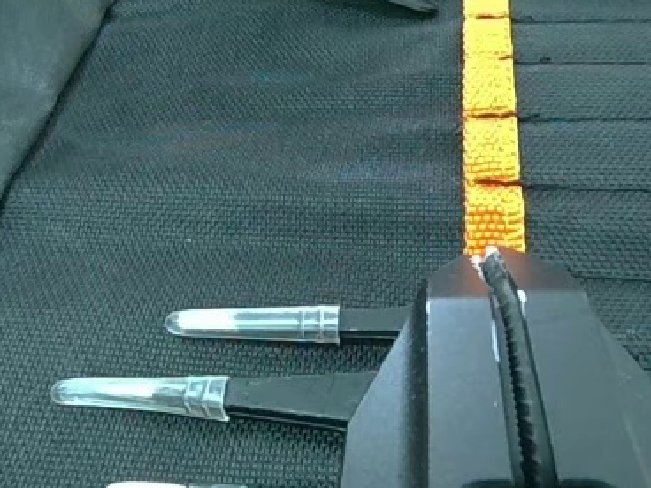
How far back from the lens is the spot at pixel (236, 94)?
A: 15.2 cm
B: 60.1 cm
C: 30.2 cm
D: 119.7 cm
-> A
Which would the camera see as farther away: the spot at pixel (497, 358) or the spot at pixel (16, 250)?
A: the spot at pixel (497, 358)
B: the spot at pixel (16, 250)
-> B
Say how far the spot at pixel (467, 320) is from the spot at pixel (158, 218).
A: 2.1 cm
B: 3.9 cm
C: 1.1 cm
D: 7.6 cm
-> D
